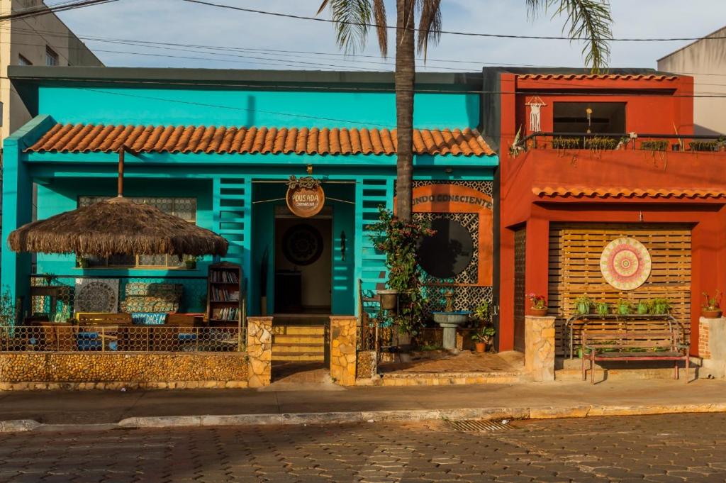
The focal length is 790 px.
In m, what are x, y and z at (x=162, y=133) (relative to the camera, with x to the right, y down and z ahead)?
(-4.28, -2.30, 16.94)

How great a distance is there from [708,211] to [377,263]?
630 cm

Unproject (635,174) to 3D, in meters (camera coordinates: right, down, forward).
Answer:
(4.87, -1.20, 14.20)

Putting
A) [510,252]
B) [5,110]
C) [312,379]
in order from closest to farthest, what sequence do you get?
[312,379], [510,252], [5,110]

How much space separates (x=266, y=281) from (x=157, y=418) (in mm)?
7798

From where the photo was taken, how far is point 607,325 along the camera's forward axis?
14.2 meters

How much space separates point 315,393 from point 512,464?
4.86 metres

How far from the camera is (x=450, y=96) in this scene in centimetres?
1797

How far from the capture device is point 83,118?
58.0 feet

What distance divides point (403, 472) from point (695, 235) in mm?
9143

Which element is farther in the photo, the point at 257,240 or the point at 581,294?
the point at 257,240

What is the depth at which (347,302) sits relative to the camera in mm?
17750

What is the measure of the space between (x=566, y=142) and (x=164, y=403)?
324 inches

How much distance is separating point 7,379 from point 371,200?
24.9 feet

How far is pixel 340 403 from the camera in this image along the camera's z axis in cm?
1124

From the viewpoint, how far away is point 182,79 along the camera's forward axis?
1761 centimetres

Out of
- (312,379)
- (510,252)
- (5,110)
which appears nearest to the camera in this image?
(312,379)

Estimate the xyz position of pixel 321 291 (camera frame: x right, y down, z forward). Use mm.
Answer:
(-1079, 1309, 20672)

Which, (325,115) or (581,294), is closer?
(581,294)

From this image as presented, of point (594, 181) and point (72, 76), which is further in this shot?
point (72, 76)

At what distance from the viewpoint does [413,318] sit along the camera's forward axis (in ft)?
48.8

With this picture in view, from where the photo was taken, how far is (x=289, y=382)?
42.0ft

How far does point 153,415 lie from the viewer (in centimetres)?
1023
